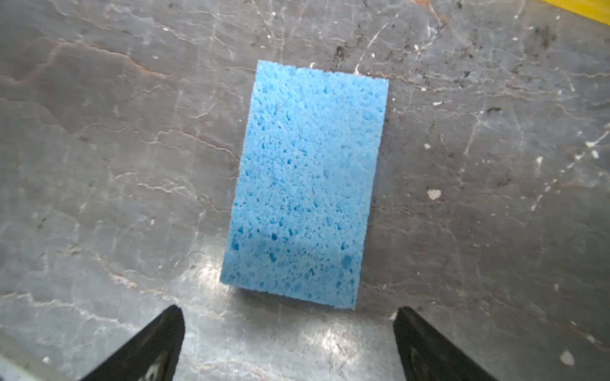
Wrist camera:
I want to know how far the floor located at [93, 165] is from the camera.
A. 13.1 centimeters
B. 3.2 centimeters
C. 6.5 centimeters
A. 13.1 centimeters
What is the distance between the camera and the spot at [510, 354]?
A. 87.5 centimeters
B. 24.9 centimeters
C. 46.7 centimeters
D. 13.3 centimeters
D. 13.3 centimeters
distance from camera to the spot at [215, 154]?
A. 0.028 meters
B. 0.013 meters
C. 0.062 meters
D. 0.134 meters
D. 0.134 meters
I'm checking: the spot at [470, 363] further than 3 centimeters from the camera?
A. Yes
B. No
A. Yes
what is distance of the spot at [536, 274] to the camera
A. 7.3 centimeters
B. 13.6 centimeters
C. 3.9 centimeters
B. 13.6 centimeters
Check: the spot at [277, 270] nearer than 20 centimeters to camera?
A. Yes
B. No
A. Yes
